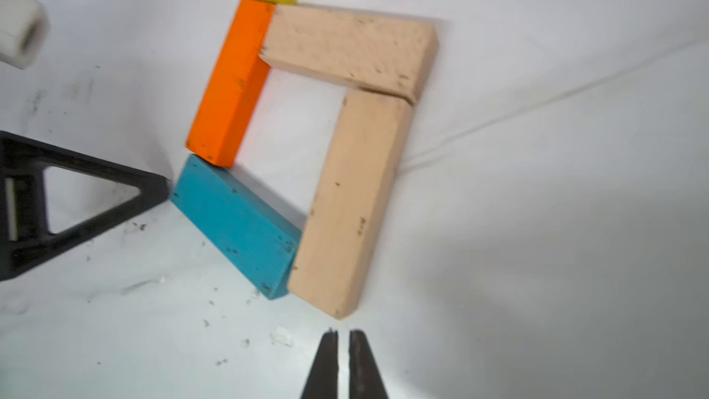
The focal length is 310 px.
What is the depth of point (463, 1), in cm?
14.5
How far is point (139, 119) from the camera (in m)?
0.244
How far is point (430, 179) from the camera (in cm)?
13.9
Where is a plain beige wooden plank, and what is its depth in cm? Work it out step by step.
Pixel: (354, 197)
Endpoints: (315, 192), (385, 213)
Apparent size = sqrt((385 - 315)**2 + (213 - 192)**2) = 73 px
Physical size ~ 3.3 cm
Depth = focal length * physical size / apparent size = 310 * 3.3 / 73 = 14.0 cm
